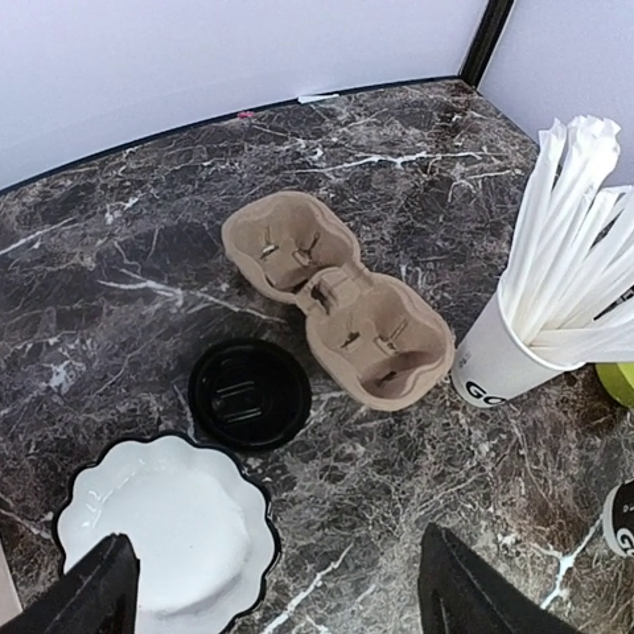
**Does the black lid lie on the left-hand or right-hand side of the gripper?**
Going by the photo, left.

**What forward advance puts the fingertips level with the white scalloped dish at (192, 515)?**
Around 14.5 centimeters forward.

**how far ahead of the gripper tips is the black lid along its axis**
Close to 22.5 centimeters.

**Given the gripper's current pointing direction, how far ahead of the fingertips is the cardboard cup carrier at (377, 337)?**
The cardboard cup carrier at (377, 337): 27.9 centimeters.

**Is the cardboard cup carrier at (377, 337) left or right of the gripper, and by how much?**
About 8.9 centimeters right.

**Which way should I jog the tool to line it up with the white scalloped dish, left or right?**
From what I can see, left.

